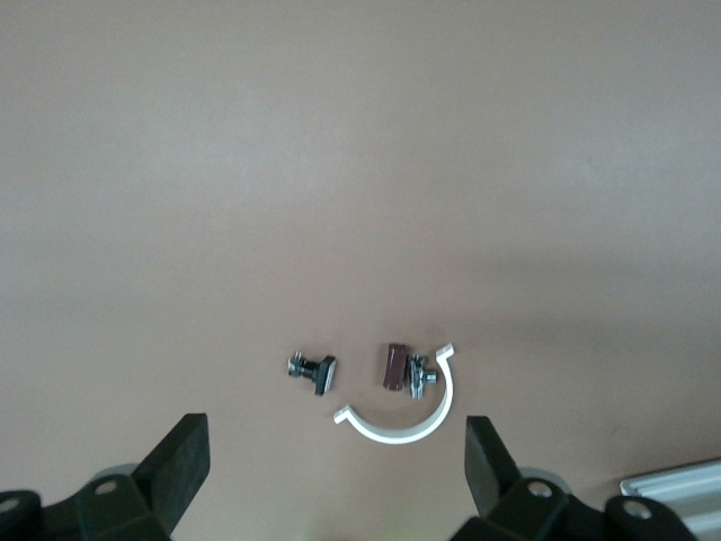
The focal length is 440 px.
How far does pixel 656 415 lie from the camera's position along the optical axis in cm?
61.7

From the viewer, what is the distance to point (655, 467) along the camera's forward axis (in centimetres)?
63.1

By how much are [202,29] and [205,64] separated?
43mm

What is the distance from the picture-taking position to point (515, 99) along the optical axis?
0.553 m

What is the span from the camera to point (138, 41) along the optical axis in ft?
1.855

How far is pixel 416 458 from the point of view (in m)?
0.648

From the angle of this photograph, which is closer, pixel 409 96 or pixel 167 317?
pixel 409 96

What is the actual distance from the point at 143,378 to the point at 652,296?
73.5 centimetres

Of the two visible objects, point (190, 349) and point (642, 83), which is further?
point (190, 349)

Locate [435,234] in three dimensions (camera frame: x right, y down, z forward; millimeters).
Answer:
(96, -54, 589)

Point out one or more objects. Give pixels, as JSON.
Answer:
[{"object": "white half ring", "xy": [426, 429]}]

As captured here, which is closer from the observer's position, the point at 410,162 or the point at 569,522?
the point at 569,522

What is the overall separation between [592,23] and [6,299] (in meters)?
0.886

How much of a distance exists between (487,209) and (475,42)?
20.9 centimetres

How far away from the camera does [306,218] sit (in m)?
0.595

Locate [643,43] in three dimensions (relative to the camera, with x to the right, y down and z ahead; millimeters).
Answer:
(344, -285, 533)

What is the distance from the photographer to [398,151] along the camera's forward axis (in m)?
0.572

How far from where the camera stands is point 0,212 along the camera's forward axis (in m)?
0.616
